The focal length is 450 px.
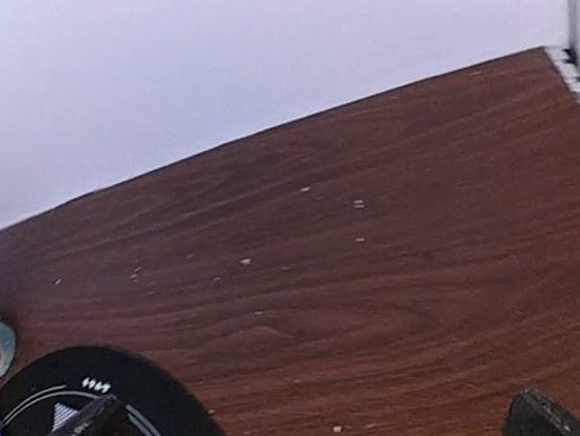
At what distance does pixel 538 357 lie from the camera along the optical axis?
0.254 m

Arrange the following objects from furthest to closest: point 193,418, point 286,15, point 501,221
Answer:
point 286,15, point 193,418, point 501,221

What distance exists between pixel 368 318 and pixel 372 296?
0.060 ft

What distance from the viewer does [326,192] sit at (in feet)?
1.333

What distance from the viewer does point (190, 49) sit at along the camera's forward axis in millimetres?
416

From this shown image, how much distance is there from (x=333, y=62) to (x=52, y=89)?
0.320 meters

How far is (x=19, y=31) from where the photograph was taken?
388mm

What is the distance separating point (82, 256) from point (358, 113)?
1.212 ft

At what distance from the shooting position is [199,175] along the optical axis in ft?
1.641

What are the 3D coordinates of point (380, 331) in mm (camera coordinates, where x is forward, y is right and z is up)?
(314, 65, -83)

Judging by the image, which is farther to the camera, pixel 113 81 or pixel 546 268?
pixel 113 81

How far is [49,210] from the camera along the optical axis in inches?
24.52

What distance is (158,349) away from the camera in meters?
0.393

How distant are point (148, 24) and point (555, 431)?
0.436 m

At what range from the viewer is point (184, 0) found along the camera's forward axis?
0.372m

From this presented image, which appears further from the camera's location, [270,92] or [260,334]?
[270,92]

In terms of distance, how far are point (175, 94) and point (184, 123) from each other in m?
0.042

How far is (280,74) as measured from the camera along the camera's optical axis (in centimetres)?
43.8

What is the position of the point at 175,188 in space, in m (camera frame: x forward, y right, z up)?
(0.506, -0.132, 0.032)

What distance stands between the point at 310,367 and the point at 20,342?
0.397 meters

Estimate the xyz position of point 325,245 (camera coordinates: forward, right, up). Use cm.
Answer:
(37.6, 2.9, -2.3)

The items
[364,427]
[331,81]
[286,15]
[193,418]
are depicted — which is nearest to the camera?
[364,427]

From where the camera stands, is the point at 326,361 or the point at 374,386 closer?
the point at 374,386
